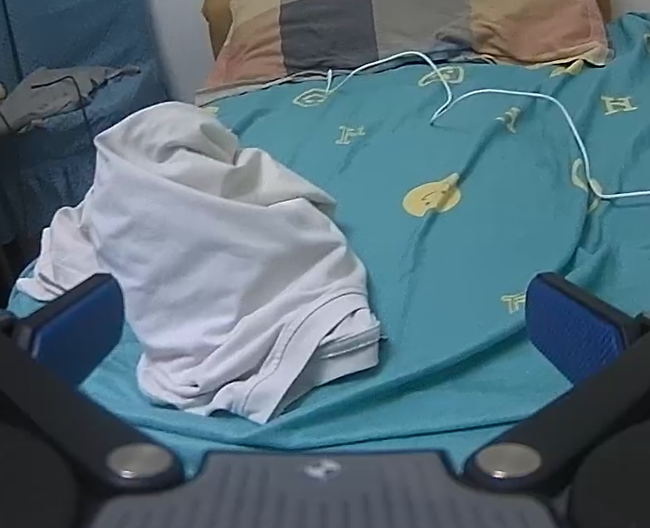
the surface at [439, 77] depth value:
0.895 m
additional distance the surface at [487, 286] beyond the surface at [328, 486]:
0.420 m
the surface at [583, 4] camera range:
0.945 m
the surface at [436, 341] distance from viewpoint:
0.433 m
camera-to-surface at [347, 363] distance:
0.413 m
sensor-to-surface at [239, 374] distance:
0.417 m
